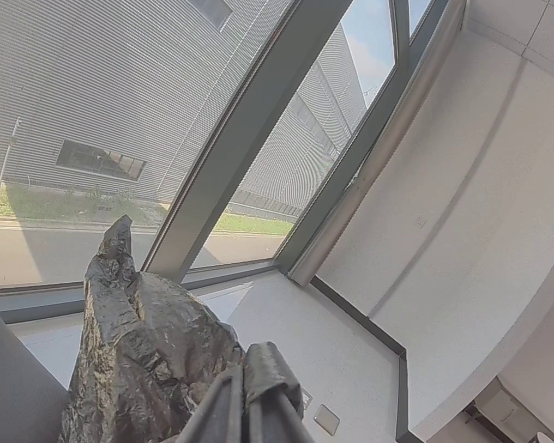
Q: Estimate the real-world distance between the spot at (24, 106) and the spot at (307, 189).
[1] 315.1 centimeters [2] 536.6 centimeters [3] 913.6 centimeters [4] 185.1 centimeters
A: [4] 185.1 centimeters
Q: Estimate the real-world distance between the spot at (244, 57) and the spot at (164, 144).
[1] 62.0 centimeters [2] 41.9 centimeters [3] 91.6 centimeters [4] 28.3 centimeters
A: [2] 41.9 centimeters
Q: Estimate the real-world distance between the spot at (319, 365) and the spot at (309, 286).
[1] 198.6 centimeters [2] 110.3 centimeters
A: [2] 110.3 centimeters
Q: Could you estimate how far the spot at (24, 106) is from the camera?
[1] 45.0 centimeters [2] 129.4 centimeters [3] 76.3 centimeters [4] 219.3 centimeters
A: [1] 45.0 centimeters
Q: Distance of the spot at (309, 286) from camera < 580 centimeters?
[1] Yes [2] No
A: [1] Yes
